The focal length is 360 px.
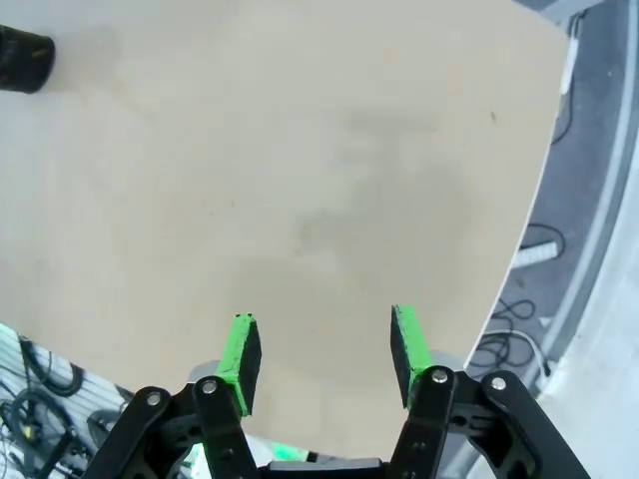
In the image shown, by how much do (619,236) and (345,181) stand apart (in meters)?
1.493

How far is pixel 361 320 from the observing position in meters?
0.380

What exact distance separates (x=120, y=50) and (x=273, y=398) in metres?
0.446

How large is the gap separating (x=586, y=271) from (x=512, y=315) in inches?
15.94

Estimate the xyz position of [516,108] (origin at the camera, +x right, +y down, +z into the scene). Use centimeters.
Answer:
(20.3, -14.3, 31.7)

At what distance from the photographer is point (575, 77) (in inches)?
42.75

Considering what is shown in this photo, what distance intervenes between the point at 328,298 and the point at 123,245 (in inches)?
9.46

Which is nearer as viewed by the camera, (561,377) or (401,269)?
(401,269)

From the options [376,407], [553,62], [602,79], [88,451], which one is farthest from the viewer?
[602,79]

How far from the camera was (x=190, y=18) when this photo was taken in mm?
309

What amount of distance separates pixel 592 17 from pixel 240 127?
1.666 metres

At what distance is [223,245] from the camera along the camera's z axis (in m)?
0.367

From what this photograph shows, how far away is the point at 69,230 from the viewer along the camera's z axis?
0.371 meters

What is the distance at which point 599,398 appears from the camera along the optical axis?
1.034 m

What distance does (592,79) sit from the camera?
3.541 feet

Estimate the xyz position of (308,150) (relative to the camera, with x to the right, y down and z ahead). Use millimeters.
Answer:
(-12, -93, 339)

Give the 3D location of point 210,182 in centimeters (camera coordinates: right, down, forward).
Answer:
(-11.1, -6.6, 35.1)

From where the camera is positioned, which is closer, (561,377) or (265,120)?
(265,120)

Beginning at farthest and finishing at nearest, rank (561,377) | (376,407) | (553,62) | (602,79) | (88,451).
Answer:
(561,377), (602,79), (88,451), (376,407), (553,62)

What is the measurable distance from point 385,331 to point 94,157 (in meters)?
0.383

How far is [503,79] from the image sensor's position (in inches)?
12.22

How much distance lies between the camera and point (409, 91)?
1.052ft
